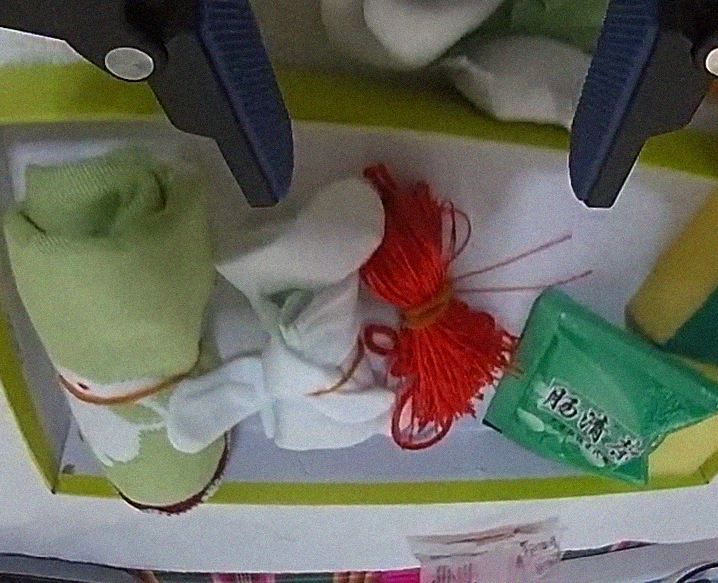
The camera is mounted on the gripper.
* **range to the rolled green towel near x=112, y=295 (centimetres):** 14.9
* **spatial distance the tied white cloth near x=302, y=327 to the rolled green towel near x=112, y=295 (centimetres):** 4.9
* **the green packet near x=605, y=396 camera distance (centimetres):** 21.1
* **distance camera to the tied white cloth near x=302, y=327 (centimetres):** 16.9
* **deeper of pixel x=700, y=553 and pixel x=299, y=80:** pixel x=700, y=553
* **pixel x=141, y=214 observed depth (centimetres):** 14.9
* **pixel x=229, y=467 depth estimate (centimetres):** 23.5
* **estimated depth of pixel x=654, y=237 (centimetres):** 20.2
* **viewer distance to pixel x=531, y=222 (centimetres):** 19.6
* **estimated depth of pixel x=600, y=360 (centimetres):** 20.6
